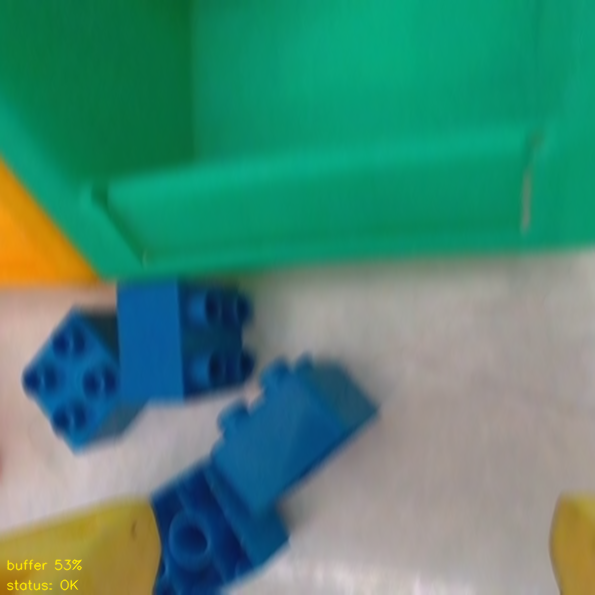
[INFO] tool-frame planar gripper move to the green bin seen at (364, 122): right 0.4 cm / up 5.8 cm
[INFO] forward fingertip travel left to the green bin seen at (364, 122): 8.8 cm
